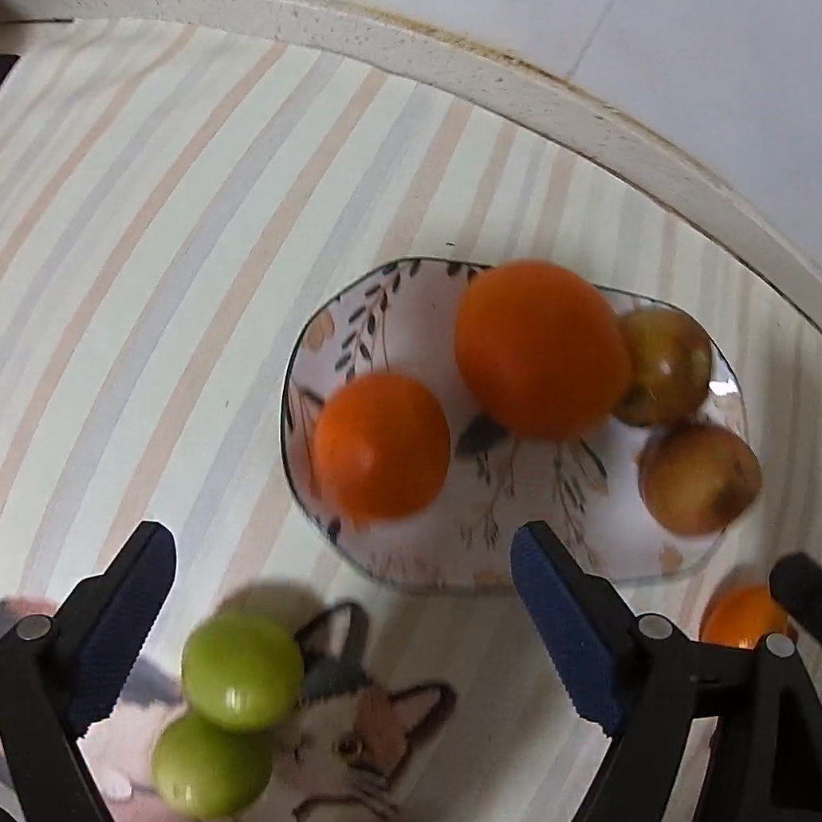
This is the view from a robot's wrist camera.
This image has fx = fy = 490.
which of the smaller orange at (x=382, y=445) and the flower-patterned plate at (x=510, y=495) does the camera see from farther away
the flower-patterned plate

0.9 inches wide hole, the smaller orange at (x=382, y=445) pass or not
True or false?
false

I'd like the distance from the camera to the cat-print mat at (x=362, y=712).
Approximately 21.1 centimeters.

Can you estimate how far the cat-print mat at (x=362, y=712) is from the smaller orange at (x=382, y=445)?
I get 14.8 centimeters.

